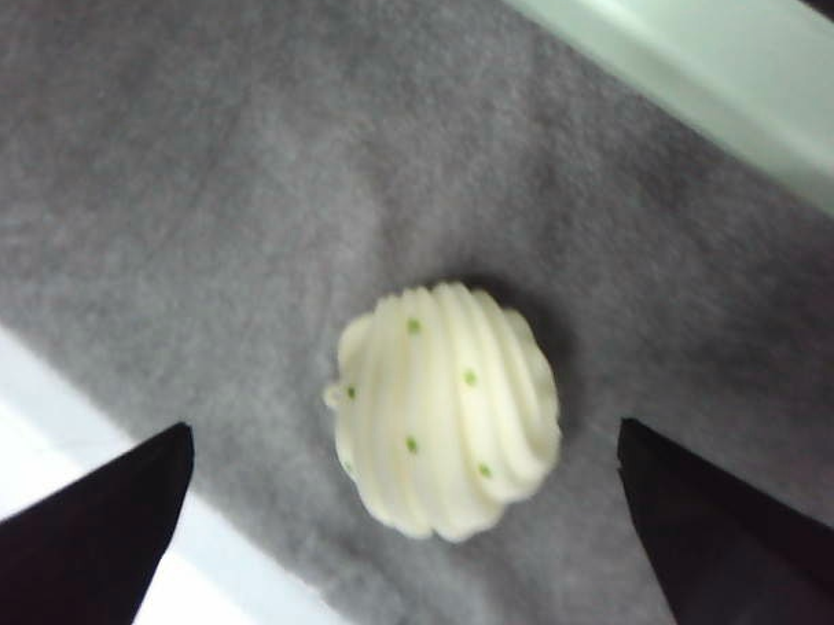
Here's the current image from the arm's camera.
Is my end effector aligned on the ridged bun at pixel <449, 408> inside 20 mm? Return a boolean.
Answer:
True
